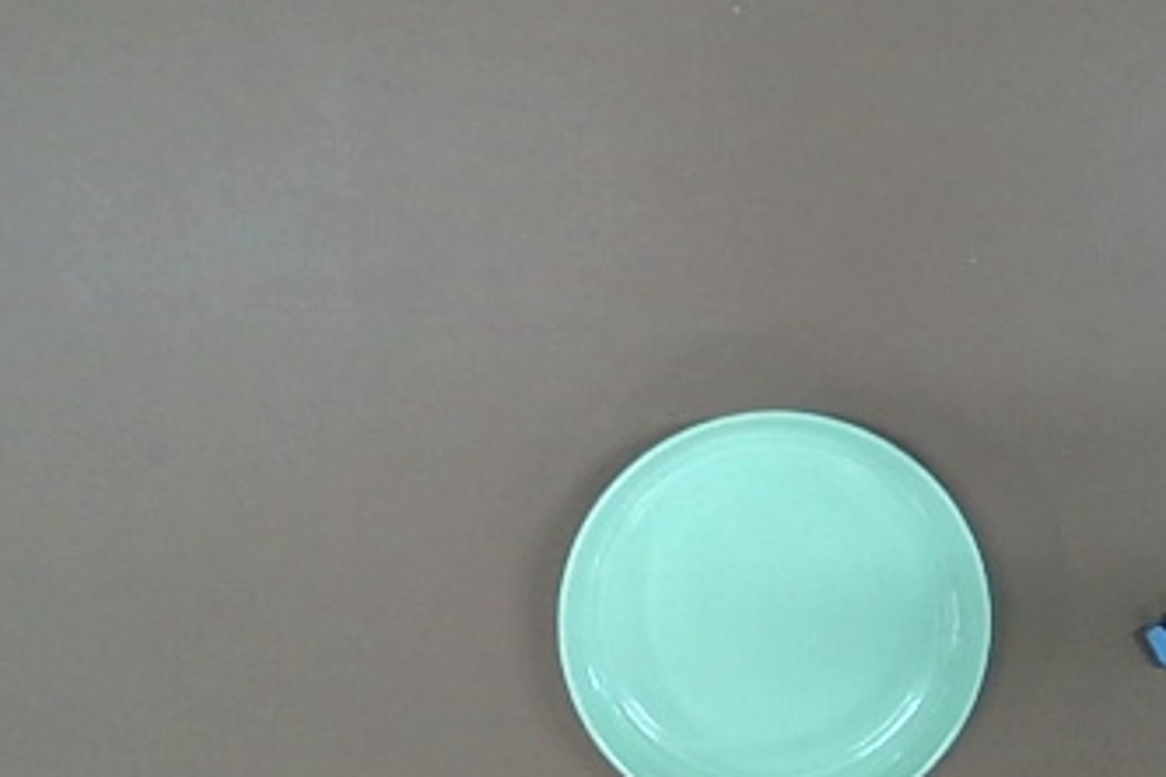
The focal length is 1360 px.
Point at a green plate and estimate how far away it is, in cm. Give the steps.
Location: (775, 593)
Edge pixels: (561, 623), (989, 623)
Size in the image = 989 - 561 = 428 px
Physical size ~ 19.8 cm
Depth = focal length * physical size / size in the image = 1360 * 19.8 / 428 = 62.9 cm
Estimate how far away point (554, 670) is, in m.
0.659
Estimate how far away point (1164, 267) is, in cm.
63.7
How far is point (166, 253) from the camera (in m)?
0.646
